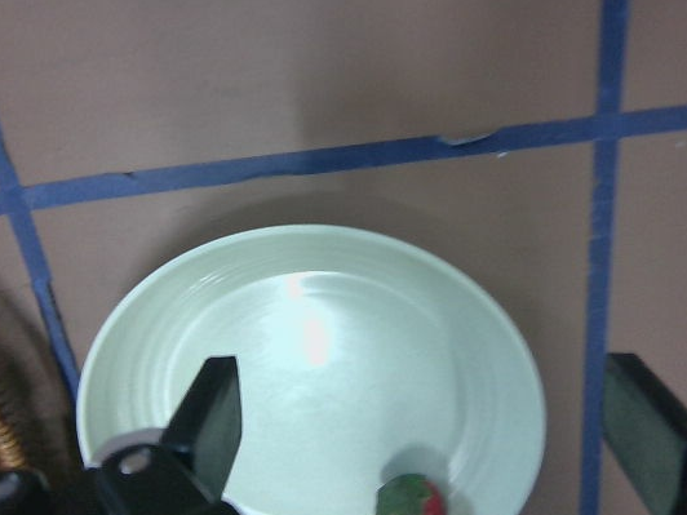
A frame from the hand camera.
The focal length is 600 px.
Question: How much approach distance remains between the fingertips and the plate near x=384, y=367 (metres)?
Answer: about 0.095 meters

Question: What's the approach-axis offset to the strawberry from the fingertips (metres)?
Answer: about 0.087 meters

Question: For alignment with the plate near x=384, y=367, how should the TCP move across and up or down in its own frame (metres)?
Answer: 0.010 meters left, 0.045 meters down

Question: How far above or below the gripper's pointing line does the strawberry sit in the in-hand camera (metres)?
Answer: 0.105 meters down

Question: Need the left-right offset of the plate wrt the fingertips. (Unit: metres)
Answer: 0.010 meters left

